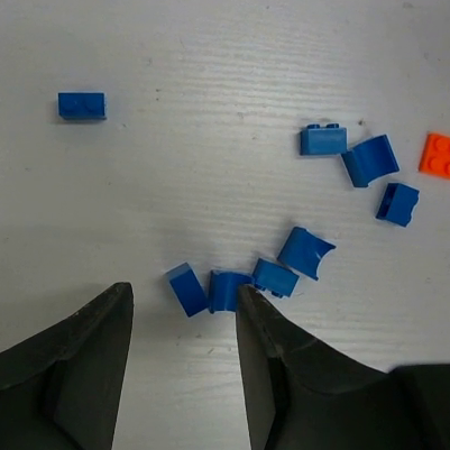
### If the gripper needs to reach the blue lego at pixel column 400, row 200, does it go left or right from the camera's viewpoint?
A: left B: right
B

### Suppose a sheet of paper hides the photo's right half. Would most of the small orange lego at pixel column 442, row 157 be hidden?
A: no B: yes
B

